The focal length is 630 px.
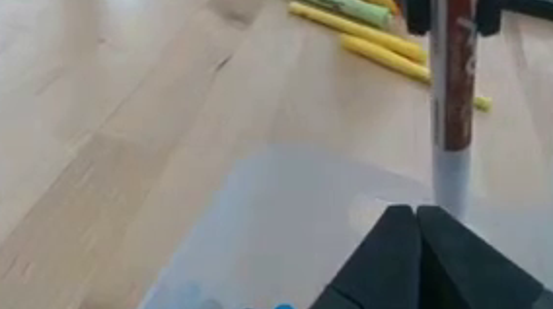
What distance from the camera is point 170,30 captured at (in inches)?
20.22

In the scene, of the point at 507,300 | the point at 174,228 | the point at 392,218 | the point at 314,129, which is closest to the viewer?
the point at 507,300

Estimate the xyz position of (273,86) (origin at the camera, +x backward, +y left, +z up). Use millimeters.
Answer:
(-463, 1, 50)

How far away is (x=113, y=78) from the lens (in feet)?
1.44

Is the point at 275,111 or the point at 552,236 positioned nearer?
the point at 552,236

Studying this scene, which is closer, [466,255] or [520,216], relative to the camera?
[466,255]

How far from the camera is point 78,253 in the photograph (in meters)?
0.30

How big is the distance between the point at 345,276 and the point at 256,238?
255 millimetres

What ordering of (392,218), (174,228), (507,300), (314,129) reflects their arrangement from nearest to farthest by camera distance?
1. (507,300)
2. (392,218)
3. (174,228)
4. (314,129)

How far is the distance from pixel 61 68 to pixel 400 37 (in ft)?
0.97

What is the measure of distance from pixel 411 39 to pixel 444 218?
505mm

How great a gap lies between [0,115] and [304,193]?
0.602ft

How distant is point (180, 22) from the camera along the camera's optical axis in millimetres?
530

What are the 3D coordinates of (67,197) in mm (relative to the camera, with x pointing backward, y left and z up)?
(-333, 106, -21)

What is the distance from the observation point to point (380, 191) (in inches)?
14.62

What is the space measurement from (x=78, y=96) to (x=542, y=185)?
0.31 meters

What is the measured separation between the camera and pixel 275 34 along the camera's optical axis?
0.54 m

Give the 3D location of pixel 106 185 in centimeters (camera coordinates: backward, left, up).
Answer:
(-34.4, 9.0, -1.6)

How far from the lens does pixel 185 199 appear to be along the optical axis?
34.5cm

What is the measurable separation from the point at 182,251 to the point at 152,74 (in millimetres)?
176

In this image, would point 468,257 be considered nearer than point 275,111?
Yes

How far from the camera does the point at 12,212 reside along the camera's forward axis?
12.52 inches

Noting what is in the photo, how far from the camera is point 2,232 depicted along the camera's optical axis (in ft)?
1.00
